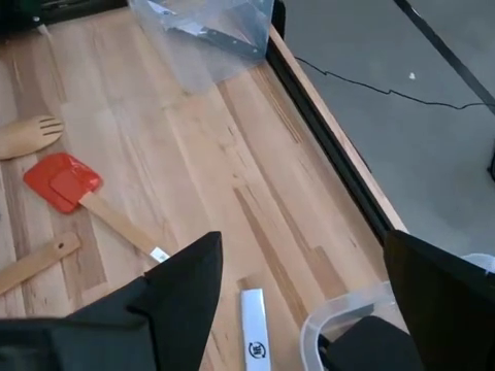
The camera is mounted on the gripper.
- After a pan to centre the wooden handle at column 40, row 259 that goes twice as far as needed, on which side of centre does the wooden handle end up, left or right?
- Right.
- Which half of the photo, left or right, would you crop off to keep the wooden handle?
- Right.
